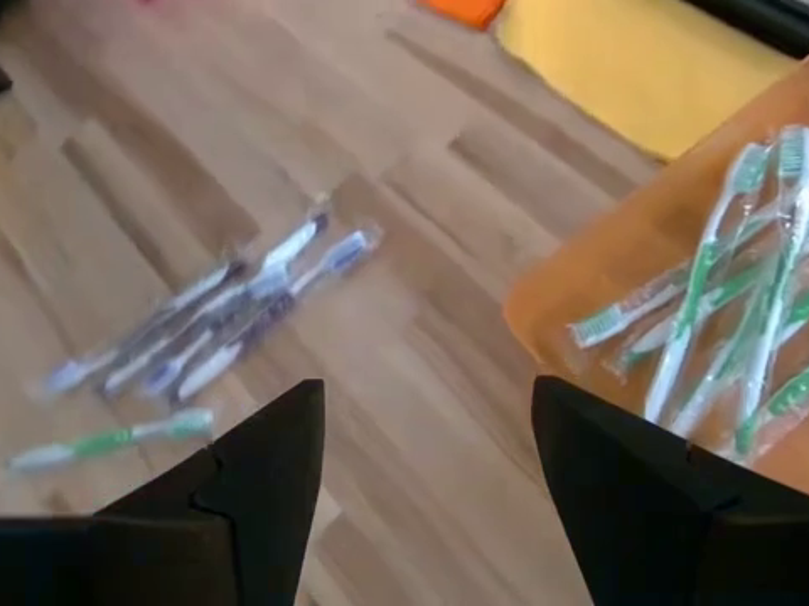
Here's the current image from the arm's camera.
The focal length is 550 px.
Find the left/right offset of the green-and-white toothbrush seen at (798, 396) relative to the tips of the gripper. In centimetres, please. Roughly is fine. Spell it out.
twenty-one centimetres to the right

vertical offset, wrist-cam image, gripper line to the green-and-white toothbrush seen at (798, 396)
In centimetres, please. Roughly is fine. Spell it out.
nine centimetres down

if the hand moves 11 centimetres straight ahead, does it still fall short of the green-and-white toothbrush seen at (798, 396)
yes

